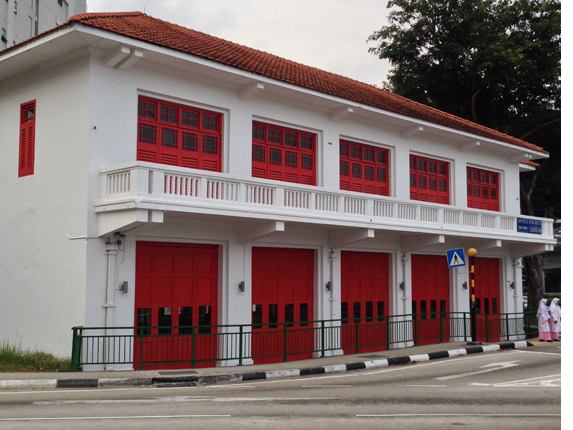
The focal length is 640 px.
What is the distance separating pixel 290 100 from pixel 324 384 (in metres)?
9.53

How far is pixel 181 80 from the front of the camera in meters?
17.2

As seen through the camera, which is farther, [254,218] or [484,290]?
[484,290]

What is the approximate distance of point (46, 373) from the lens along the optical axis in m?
14.0

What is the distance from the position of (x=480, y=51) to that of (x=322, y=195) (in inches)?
813

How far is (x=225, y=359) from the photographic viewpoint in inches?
630

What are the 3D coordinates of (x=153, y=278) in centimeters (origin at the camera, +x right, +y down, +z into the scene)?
(-341, 163, 1635)

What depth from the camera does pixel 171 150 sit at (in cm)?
1696

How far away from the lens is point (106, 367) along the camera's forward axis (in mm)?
14776

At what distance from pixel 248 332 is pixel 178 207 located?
3553 mm

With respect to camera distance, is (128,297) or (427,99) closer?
(128,297)

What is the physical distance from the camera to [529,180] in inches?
1428

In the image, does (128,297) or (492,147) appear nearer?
(128,297)

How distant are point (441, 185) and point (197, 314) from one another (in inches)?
486

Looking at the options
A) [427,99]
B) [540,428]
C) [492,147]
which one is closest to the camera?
[540,428]

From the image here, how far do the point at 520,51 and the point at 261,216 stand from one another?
74.8 feet

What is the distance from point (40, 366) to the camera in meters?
14.8

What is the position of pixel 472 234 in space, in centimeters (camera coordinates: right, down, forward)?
(687, 72, 2379)

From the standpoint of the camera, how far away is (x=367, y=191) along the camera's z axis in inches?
879

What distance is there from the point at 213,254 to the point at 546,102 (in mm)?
25514

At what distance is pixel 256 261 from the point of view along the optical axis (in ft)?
61.6

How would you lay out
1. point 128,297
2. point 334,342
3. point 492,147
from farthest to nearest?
point 492,147 → point 334,342 → point 128,297

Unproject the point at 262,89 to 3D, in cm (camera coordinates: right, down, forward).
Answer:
(-69, -360, 1832)
